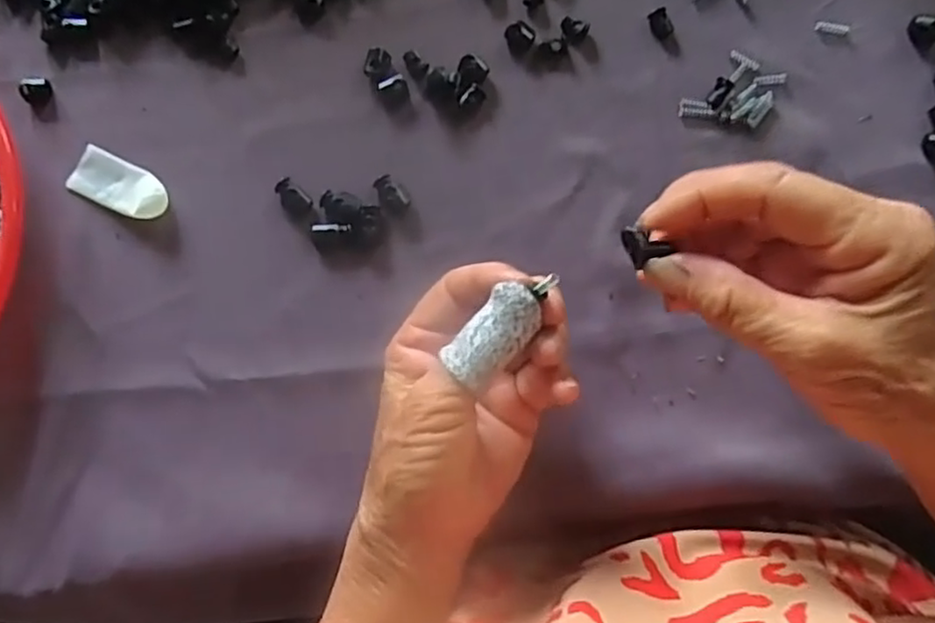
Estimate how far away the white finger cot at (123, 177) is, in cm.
35.4
